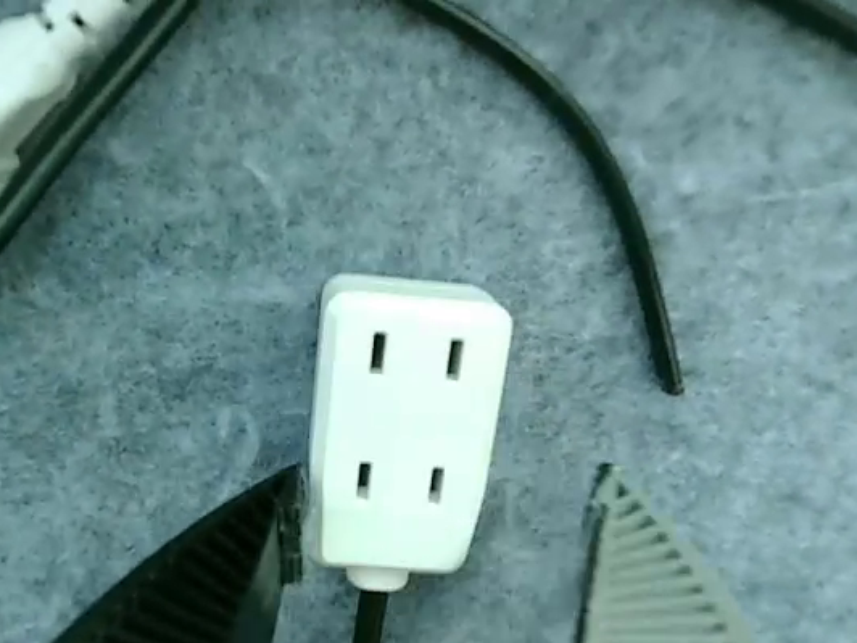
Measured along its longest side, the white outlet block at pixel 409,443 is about 5.2 cm.
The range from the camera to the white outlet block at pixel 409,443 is 11.4 cm.
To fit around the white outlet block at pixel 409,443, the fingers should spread 2.9 cm.
